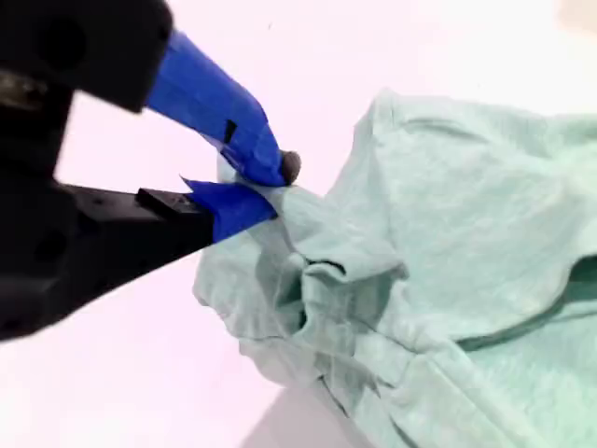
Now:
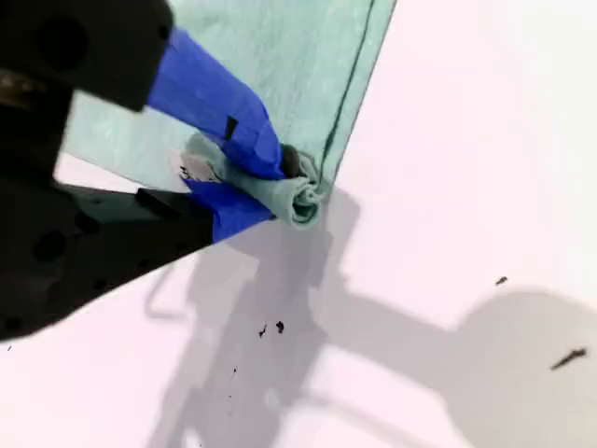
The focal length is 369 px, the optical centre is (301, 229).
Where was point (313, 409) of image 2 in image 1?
out of view
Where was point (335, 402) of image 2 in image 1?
out of view
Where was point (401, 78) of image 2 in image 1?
out of view
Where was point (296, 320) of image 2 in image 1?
out of view
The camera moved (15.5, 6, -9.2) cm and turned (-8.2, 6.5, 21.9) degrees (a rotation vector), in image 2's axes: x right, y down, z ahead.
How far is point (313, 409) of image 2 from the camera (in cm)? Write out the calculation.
Match in image 1: out of view, so can't triangulate
Estimated depth: about 10.2 cm
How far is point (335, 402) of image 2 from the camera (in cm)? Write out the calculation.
Match in image 1: out of view, so can't triangulate
Estimated depth: about 9.8 cm
